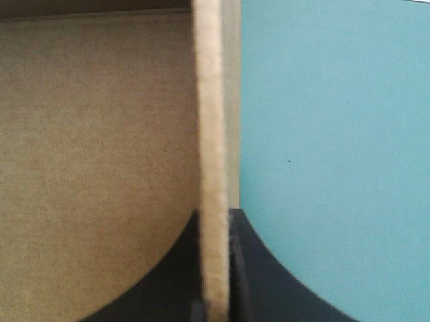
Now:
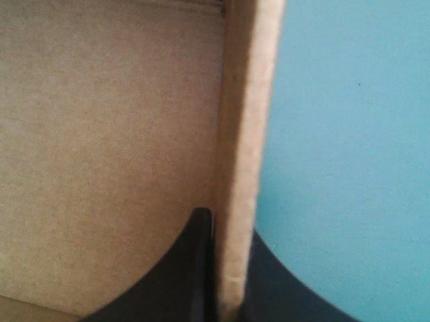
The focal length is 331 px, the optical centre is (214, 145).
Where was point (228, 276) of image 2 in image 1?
moved
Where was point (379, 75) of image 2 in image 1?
[304, 157]
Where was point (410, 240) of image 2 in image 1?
[334, 276]
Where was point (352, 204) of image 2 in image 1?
[290, 248]
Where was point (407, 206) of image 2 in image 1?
[330, 250]
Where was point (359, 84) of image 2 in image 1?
[291, 163]
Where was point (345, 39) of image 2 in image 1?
[280, 134]
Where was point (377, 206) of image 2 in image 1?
[308, 250]
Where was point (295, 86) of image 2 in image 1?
[247, 164]
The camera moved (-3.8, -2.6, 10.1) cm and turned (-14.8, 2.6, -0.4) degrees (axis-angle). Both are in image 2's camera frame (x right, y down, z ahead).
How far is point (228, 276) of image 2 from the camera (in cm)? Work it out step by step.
Same point in image 1: it moved, so can't triangulate
Estimated depth ≈ 7.8 cm
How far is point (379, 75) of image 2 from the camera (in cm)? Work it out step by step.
Same point in image 1: (304, 157)
Lens distortion: small
With the camera's turn undone = (304, 157) rotated by (14.8, -2.6, 0.4) degrees = (290, 71)
Disparity in x = 290 − 379 = -89 px
Pixels from centre = 290 − 214 = 76 px
Depth = (focal length × move right − pixels from centre × move ahead) / disparity = (331 × (-3.8) − 76 × 10.1) / (-89) = (-1257.8 − 767.6) / (-89) = -2025.4 / (-89) = 22.8 cm
